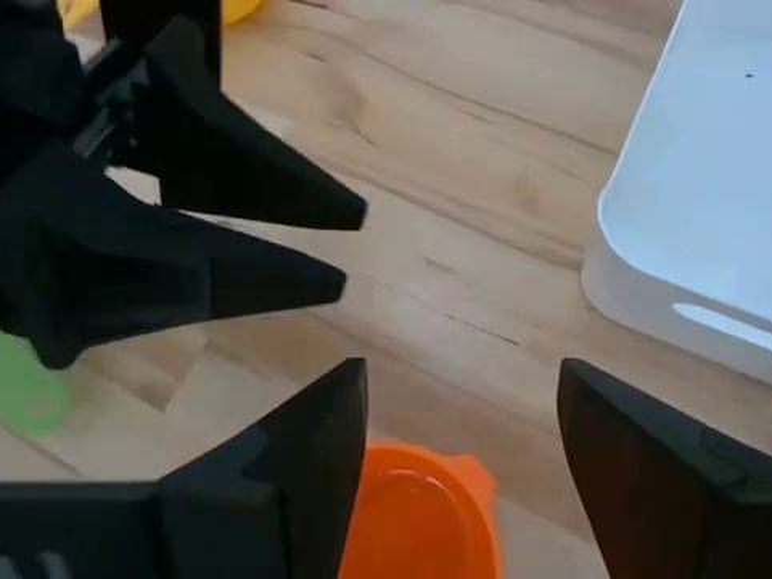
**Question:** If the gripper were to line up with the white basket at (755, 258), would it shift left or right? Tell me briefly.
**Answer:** Right!

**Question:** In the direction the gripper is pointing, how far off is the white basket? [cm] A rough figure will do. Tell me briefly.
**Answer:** About 15 centimetres.

